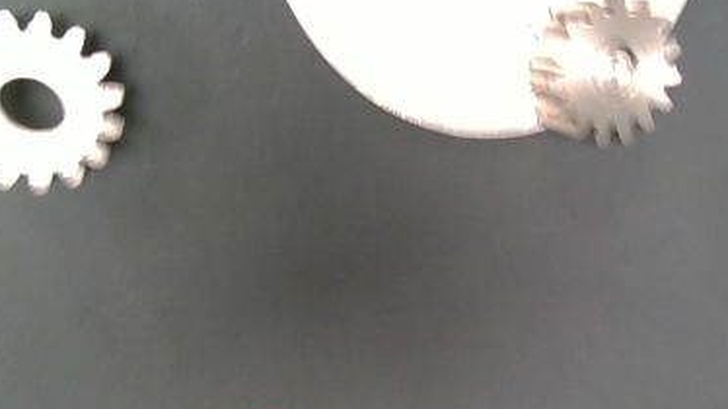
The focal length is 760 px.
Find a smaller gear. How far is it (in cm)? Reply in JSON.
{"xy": [604, 65], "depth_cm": 22.0}
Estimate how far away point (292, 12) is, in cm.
22.3
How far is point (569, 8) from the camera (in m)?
0.233
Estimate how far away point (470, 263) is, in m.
0.269
